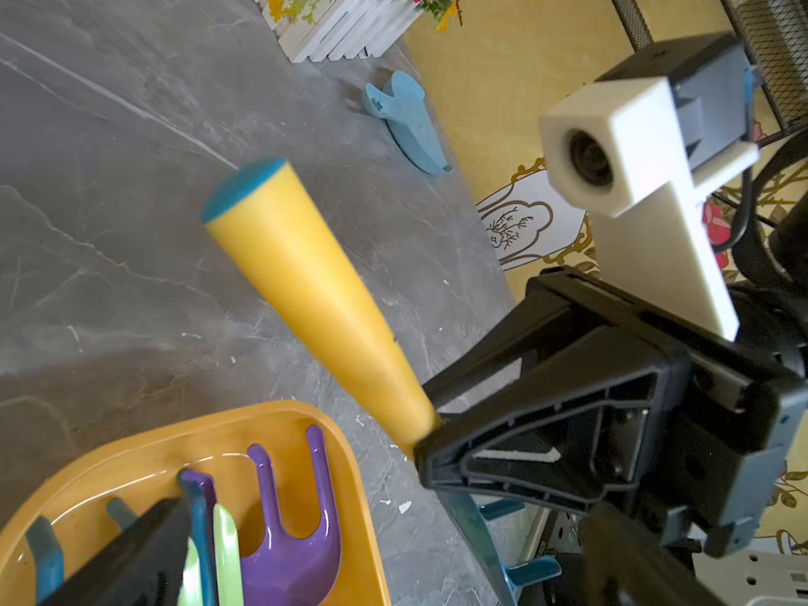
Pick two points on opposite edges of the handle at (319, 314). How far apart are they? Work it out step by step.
Physical size ≈ 2.1 cm
Edge pixels: (293, 331), (365, 287)
Size in the image = √((365 - 293)² + (331 - 287)²) = 84 px
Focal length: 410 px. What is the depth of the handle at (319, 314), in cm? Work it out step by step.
Distance from the camera = focal length × physical size / size in the image = 410 × 2.1 / 84 = 10.2 cm
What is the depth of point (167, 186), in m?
0.28
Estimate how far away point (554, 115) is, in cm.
12.5
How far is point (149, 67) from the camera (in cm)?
30.2
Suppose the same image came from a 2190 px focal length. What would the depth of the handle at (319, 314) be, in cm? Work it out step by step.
Distance from the camera = focal length × physical size / size in the image = 2190 × 2.1 / 84 = 54.8 cm
